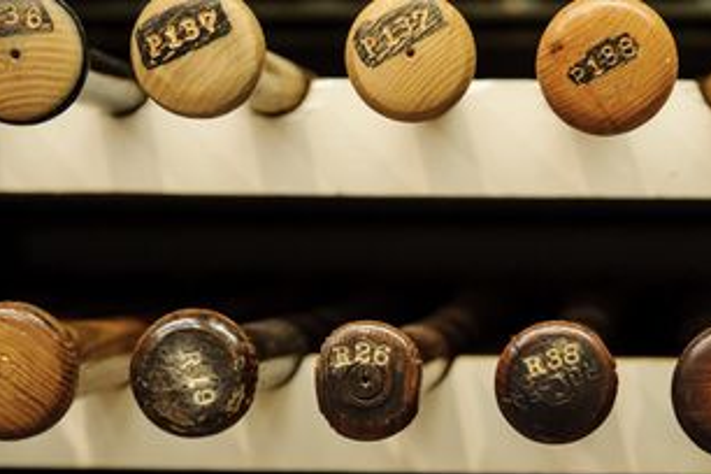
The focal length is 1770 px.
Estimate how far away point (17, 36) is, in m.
0.597
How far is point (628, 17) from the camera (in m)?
0.591
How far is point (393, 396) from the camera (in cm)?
59.8
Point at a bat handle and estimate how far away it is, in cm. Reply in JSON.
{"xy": [105, 352], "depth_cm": 65.9}
